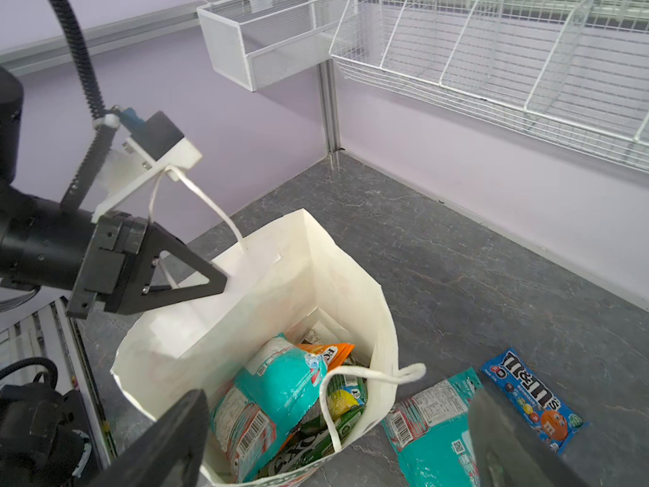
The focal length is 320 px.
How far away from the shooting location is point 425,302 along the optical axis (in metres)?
0.56

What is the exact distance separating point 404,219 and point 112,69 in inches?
23.61

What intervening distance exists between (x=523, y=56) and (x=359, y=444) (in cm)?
58.0

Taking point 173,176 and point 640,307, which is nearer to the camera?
point 173,176

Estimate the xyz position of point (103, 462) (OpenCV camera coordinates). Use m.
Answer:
(-0.300, 0.278, 0.463)

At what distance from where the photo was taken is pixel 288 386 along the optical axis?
328 millimetres

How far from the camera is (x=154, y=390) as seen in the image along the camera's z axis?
11.15 inches

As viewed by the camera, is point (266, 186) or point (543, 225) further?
point (266, 186)

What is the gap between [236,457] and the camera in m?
0.31

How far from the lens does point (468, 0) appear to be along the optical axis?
462 millimetres

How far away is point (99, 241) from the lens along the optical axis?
0.22 metres

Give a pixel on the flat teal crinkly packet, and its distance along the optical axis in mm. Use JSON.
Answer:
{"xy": [438, 444], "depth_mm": 389}

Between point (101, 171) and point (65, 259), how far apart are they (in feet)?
0.21

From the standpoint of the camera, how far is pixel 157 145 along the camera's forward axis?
25.2cm

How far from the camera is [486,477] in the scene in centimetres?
8.7

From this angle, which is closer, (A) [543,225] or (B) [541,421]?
(B) [541,421]

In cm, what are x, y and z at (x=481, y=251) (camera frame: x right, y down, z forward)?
(30.8, 1.3, 61.1)

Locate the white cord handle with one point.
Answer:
(374, 374)

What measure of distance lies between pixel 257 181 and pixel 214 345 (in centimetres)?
56.6
